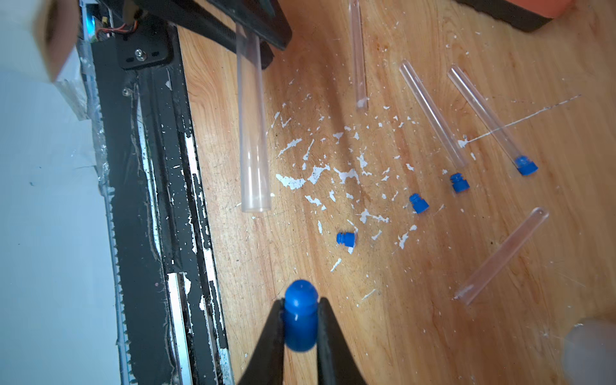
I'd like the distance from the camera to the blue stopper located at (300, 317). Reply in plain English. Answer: Close to 8.2 cm.
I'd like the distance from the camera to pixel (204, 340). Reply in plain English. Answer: Close to 26.3 cm.
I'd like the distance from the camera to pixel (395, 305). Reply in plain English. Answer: Close to 26.4 cm.
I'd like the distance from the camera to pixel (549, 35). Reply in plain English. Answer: Close to 30.0 cm.
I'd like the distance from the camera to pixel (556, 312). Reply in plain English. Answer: Close to 26.2 cm.
